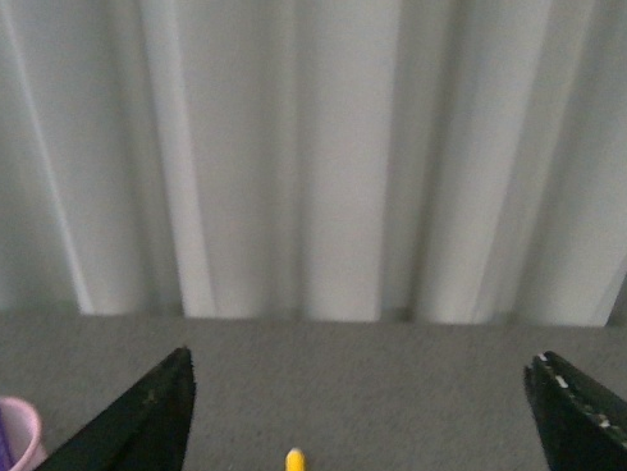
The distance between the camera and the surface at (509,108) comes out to 0.518 meters.
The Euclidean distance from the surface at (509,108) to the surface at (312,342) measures 0.338 meters.
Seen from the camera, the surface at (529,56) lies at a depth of 0.493 meters.
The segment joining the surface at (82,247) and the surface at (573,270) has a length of 0.590 meters.
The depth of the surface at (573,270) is 0.626 meters.
